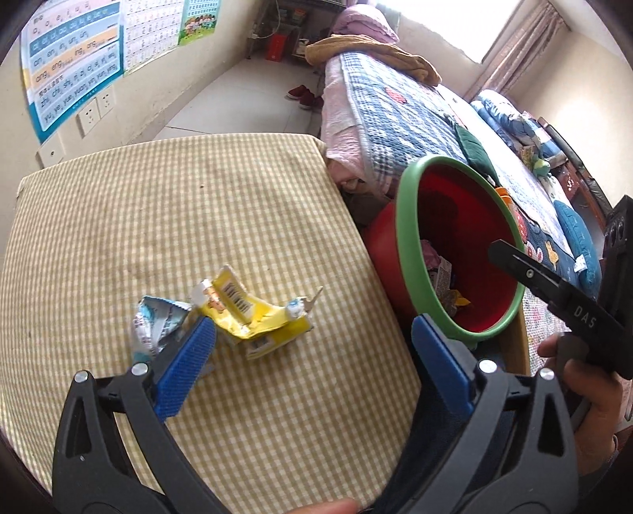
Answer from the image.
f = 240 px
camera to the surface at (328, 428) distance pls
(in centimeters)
19 centimeters
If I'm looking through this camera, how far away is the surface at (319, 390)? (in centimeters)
21 centimeters
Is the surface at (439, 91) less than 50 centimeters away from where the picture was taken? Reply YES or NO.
NO
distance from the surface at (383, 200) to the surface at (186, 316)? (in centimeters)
32 centimeters
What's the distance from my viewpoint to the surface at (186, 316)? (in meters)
0.19 meters
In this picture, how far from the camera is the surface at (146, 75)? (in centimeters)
59 centimeters
